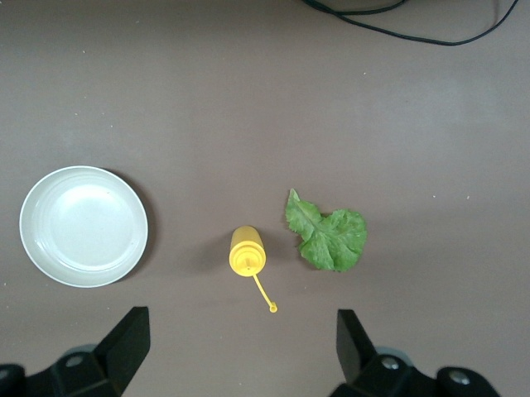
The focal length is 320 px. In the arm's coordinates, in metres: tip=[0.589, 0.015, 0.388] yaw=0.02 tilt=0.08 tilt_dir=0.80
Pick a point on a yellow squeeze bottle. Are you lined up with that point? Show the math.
Yellow squeeze bottle: at (248, 251)
Spot straight below the gripper: (245, 221)
Gap right in the image ~ 0.004 m
Gap up in the image ~ -0.020 m
Image right, in the arm's axes = (cos(yaw), sin(yaw)) = (cos(0.02), sin(0.02)) = (1.000, 0.020)
Image up, in the arm's axes = (-sin(yaw), cos(yaw)) = (-0.020, 1.000)
Move = gap right * image right + gap up * image up = 0.004 * (1.000, 0.020) + (-0.020) * (-0.020, 1.000) = (0.004, -0.020) m
Target = tip + move = (0.589, 0.015) + (0.004, -0.020) = (0.593, -0.005) m
Length of the move = sqrt(0.004**2 + (-0.020)**2) = 0.02040 m
Lined up (within 0.02 m)? 0.02040 >= 0.02, so no
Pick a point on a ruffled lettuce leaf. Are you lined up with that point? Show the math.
Ruffled lettuce leaf: at (329, 235)
Spot straight below the gripper: (245, 221)
Gap right in the image ~ 0.144 m
Gap up in the image ~ -0.024 m
Image right, in the arm's axes = (cos(yaw), sin(yaw)) = (cos(0.02), sin(0.02)) = (1.000, 0.020)
Image up, in the arm's axes = (-sin(yaw), cos(yaw)) = (-0.020, 1.000)
Move = gap right * image right + gap up * image up = 0.144 * (1.000, 0.020) + (-0.024) * (-0.020, 1.000) = (0.144, -0.021) m
Target = tip + move = (0.589, 0.015) + (0.144, -0.021) = (0.733, -0.006) m
Length of the move = sqrt(0.144**2 + (-0.021)**2) = 0.146 m
Lined up (within 0.02 m)? 0.146 >= 0.02, so no
